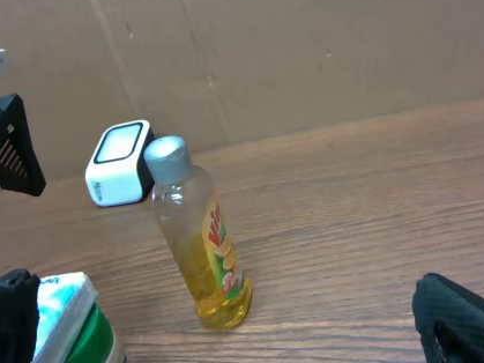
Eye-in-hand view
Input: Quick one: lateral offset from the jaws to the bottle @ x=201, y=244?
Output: 2.7 cm to the left
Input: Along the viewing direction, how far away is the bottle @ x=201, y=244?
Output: 28.3 cm
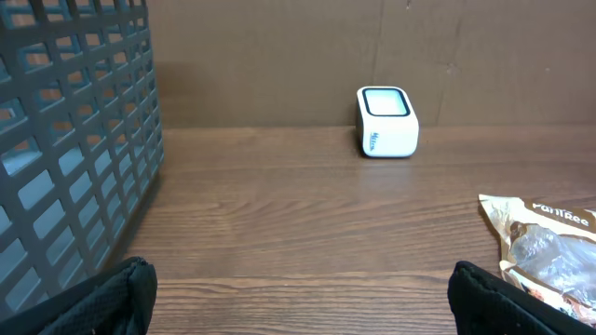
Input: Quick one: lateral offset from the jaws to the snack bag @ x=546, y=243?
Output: 23.2 cm to the right
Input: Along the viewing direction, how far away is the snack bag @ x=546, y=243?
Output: 28.0 cm
